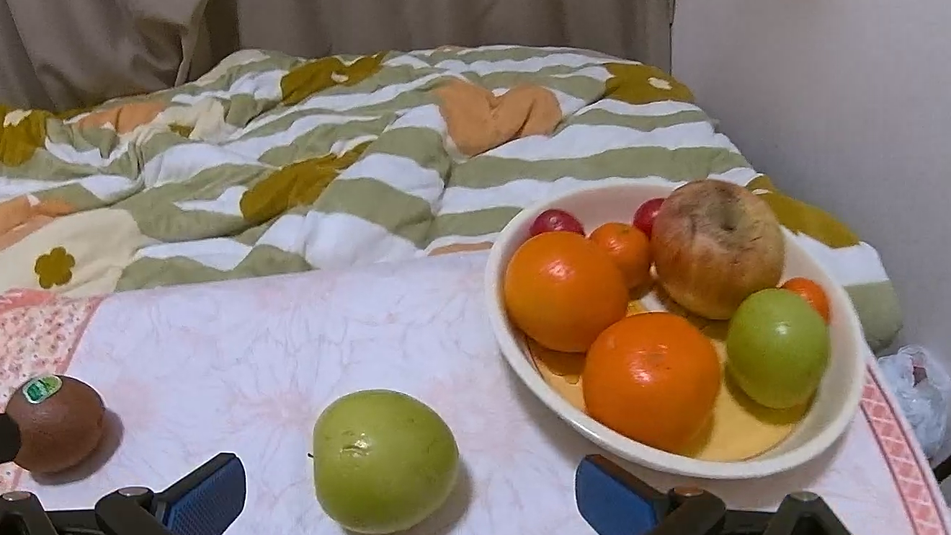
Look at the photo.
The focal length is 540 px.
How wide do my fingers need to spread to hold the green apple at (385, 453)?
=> About 51 mm, judging by the image.
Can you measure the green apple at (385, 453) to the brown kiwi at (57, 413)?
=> About 166 mm.
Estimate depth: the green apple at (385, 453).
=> 181 mm from the camera.
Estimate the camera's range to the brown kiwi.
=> Roughly 219 mm from the viewpoint.
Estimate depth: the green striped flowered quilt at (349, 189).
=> 633 mm from the camera.
